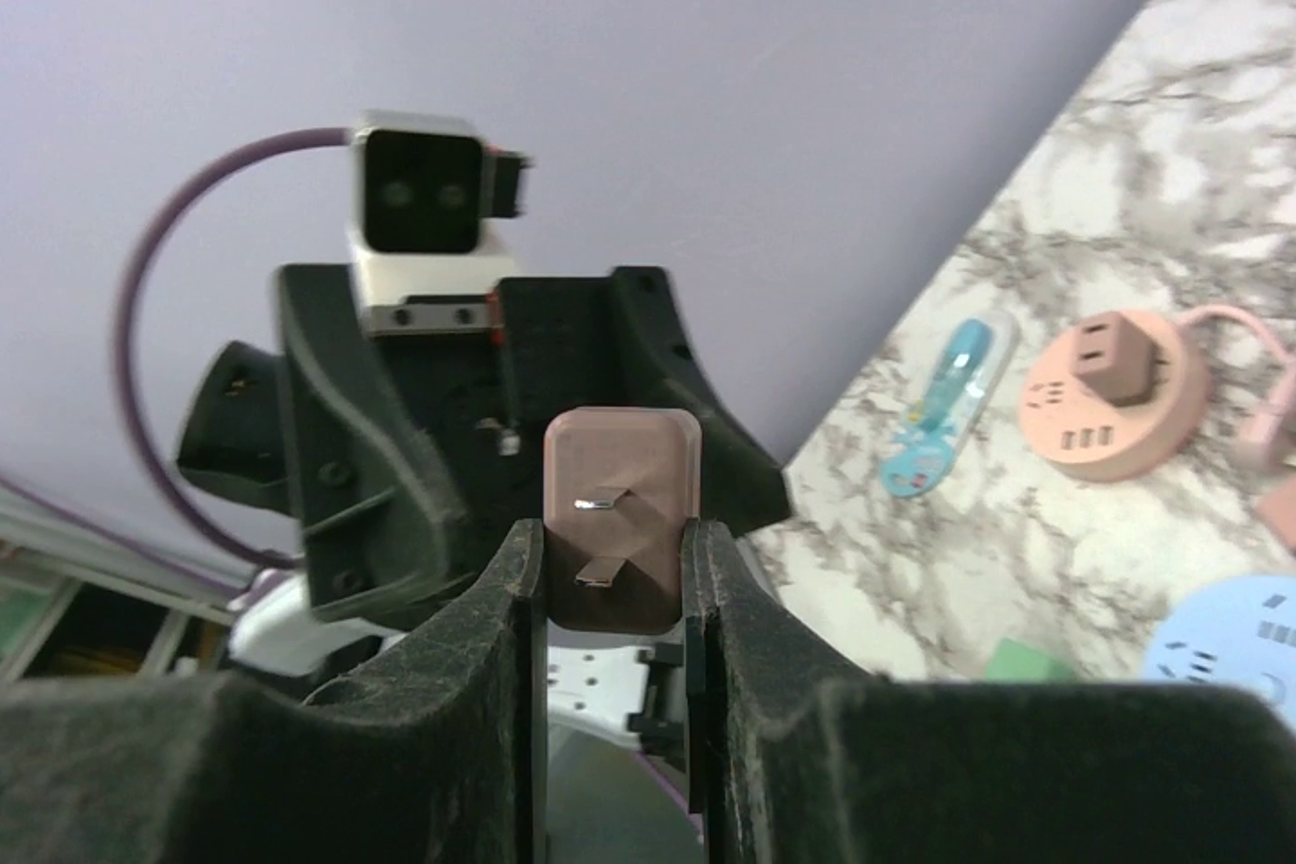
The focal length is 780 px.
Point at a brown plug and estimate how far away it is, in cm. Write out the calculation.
Location: (621, 450)
Endpoints: (618, 630), (624, 409)
Apparent span = √((624 − 618)² + (630 − 409)²) = 221 px
Actual span ≈ 3.9 cm
Distance = focal length × actual span / apparent span = 780 × 3.9 / 221 = 13.8 cm
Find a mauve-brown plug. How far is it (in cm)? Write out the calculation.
Location: (1109, 364)
Endpoints: (1110, 403), (1117, 313)
Apparent span = √((1117 − 1110)² + (403 − 313)²) = 90 px
Actual span ≈ 5.3 cm
Distance = focal length × actual span / apparent span = 780 × 5.3 / 90 = 45.9 cm
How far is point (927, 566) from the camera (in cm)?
58.1
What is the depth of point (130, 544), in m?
0.711
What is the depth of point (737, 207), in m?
0.696
